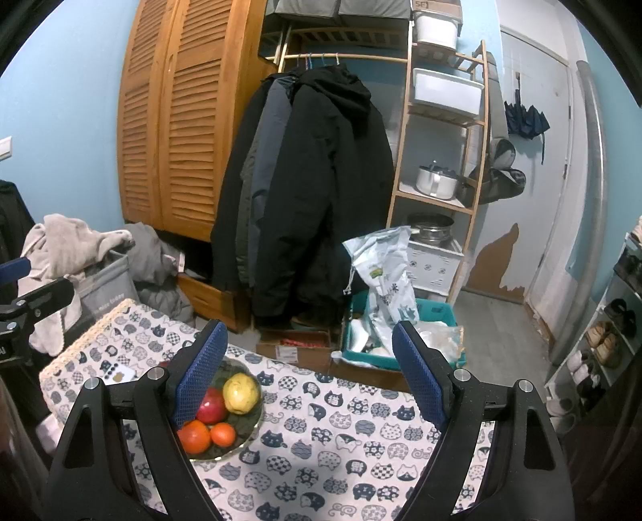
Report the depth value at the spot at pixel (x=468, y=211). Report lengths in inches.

27.1 inches.

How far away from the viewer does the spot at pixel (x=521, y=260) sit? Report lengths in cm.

130.8 centimetres.

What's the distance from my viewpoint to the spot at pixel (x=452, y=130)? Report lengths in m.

0.826 metres.

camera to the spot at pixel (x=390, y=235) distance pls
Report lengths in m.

0.646 metres.

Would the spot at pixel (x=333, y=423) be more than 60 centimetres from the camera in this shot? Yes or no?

No.

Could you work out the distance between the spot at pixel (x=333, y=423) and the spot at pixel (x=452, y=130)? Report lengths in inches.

43.9 inches.

